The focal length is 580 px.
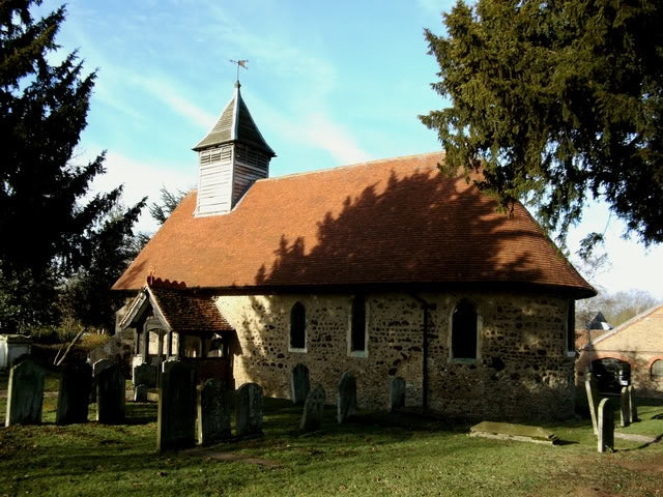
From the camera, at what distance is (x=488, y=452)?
10180 millimetres

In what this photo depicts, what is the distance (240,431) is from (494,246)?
29.5 feet

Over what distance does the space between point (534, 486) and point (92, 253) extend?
12.2 metres

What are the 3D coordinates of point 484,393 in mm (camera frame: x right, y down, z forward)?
(4045, 3853, 15281)

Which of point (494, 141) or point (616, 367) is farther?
point (616, 367)

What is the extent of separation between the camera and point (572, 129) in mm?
10203

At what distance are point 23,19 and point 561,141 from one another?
12.8 metres

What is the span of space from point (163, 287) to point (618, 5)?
48.1 ft

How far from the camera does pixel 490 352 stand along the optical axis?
50.6 ft

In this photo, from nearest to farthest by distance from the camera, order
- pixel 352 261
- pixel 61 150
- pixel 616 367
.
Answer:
pixel 61 150, pixel 352 261, pixel 616 367

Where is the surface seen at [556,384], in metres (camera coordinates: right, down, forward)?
(6.01, 3.63, 15.40)

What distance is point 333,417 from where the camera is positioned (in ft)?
44.8

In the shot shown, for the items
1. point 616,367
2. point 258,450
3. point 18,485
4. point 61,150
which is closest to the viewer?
point 18,485

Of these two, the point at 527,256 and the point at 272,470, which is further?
the point at 527,256

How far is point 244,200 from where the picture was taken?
2419cm

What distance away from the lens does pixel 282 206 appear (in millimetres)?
22281

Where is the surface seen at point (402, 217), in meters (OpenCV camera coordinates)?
(2.25, -0.97, 18.33)

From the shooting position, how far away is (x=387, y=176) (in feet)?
68.0

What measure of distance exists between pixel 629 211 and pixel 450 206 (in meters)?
7.06

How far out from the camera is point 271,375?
18.5 meters

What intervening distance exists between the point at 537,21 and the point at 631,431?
9.76 meters

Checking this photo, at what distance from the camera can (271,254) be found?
1972 centimetres

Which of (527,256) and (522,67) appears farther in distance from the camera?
(527,256)
